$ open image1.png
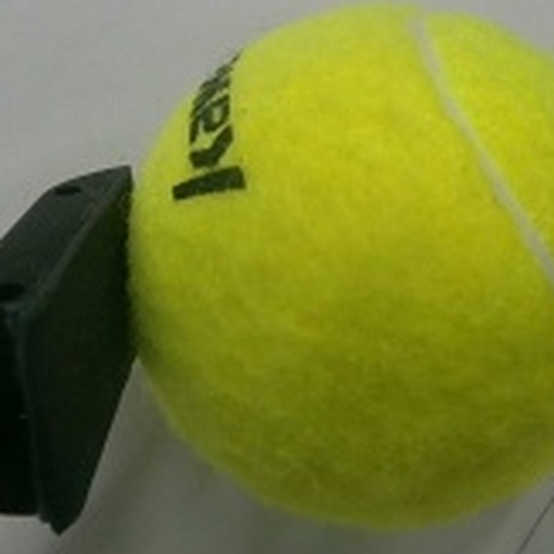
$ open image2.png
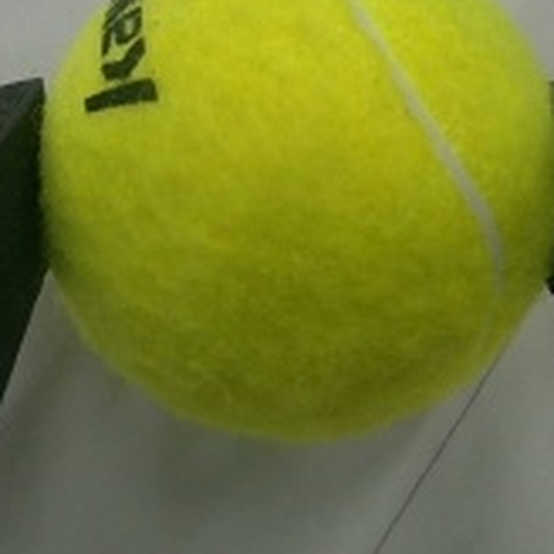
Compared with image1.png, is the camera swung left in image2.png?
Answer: no
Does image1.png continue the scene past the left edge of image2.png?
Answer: yes
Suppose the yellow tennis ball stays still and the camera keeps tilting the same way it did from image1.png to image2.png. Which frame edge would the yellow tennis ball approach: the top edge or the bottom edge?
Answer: the top edge
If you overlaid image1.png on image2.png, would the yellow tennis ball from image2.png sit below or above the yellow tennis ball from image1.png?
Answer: above
